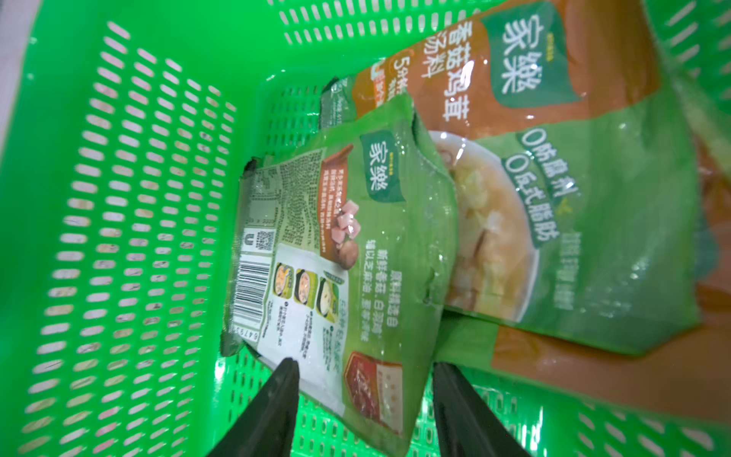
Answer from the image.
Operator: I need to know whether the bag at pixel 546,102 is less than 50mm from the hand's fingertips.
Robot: no
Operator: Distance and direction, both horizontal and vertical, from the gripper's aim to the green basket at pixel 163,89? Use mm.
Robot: left: 111 and up: 86
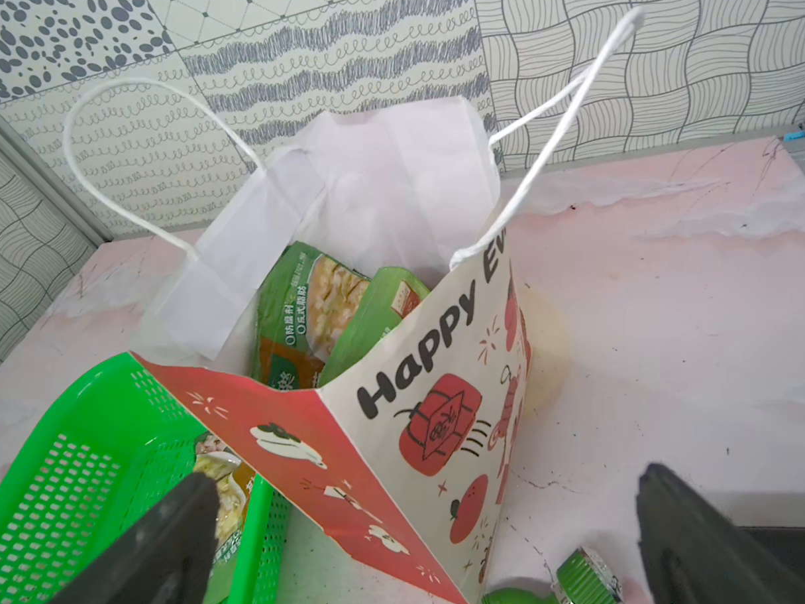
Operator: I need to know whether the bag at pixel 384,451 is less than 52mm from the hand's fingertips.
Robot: no
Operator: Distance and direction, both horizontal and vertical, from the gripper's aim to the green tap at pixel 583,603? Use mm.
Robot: right: 99 and down: 223
